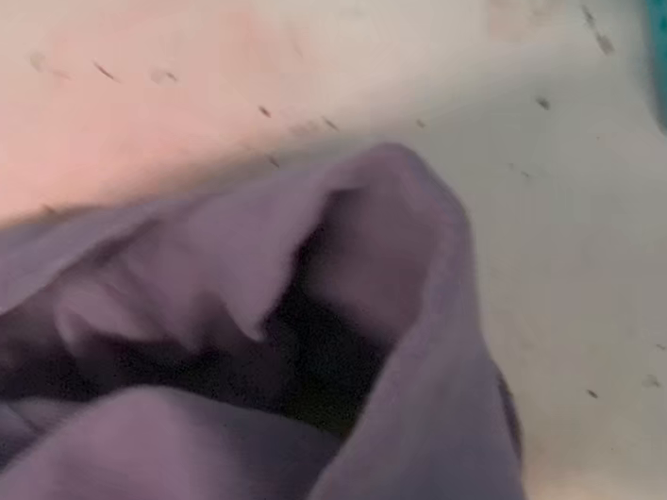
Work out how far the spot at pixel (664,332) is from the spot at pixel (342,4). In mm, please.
173
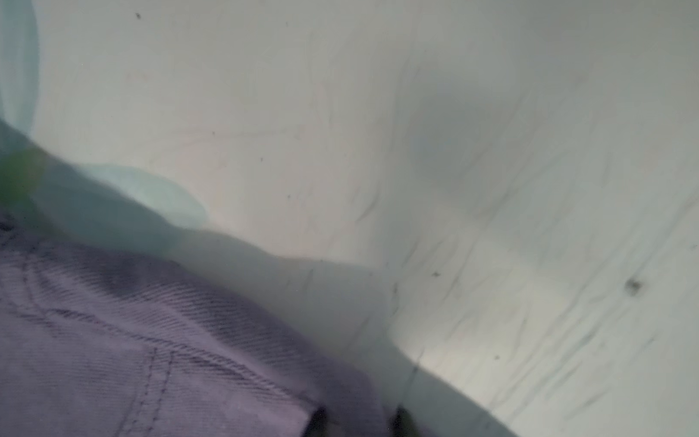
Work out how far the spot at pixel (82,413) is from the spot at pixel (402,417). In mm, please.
116
